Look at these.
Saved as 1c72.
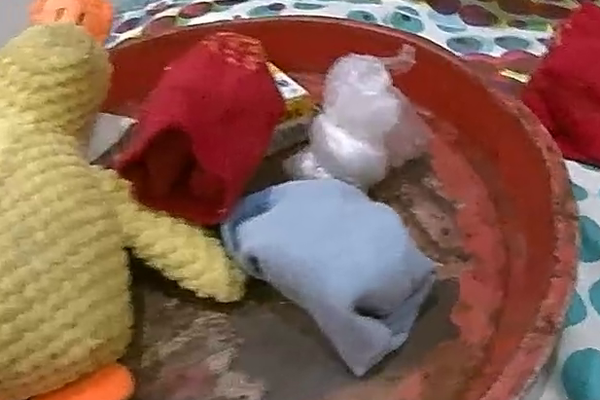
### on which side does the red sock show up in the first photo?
right

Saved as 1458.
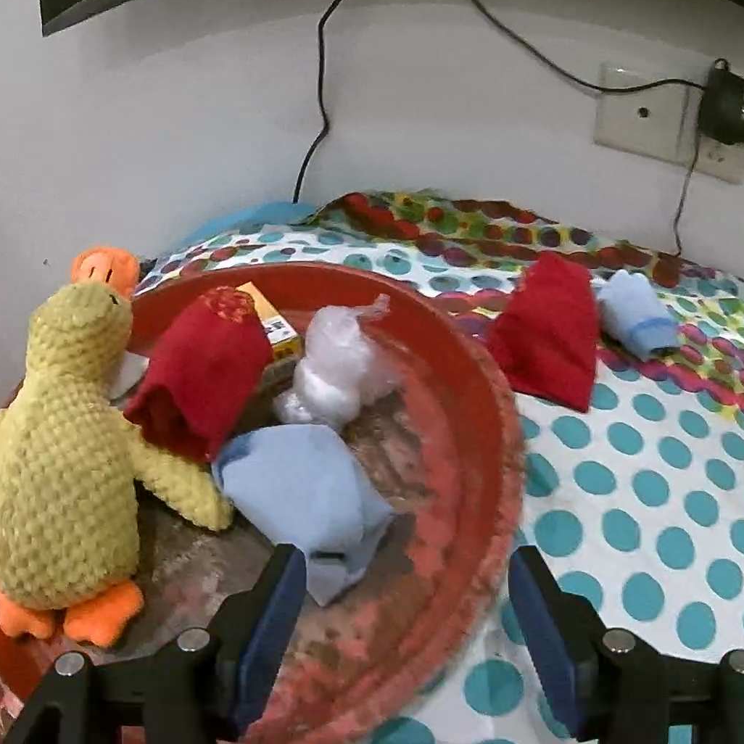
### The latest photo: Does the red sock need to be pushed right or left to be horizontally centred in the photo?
right

